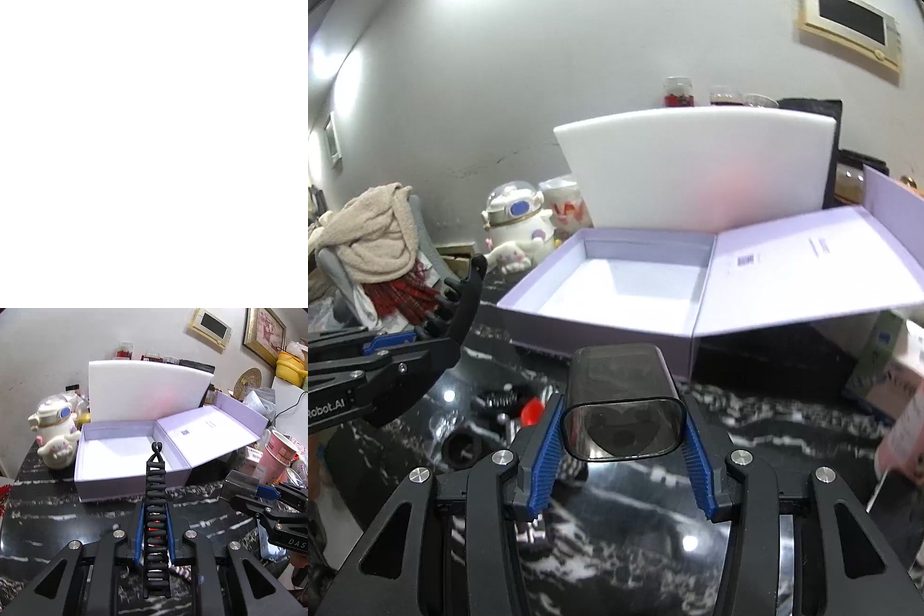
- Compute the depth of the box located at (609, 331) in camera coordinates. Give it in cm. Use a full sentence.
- In this image, the depth of the box located at (609, 331) is roughly 26.6 cm.
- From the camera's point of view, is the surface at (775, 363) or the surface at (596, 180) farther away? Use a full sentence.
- Between the surface at (596, 180) and the surface at (775, 363), the greater distance from the camera belongs to the surface at (596, 180).
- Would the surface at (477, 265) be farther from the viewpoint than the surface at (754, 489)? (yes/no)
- yes
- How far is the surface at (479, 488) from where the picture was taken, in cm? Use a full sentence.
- The surface at (479, 488) is at a depth of 6.0 cm.
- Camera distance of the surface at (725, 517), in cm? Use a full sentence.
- The depth at the surface at (725, 517) is 5.9 cm.
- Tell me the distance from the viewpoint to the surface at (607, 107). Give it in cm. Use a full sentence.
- The surface at (607, 107) has a depth from the camera of 54.8 cm.
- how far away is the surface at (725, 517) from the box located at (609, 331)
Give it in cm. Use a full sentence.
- In the real scene, the box located at (609, 331) and the surface at (725, 517) are separated by 21.2 cm, point to point.
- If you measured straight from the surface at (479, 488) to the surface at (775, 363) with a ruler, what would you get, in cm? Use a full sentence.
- The surface at (479, 488) and the surface at (775, 363) are 28.8 cm apart.
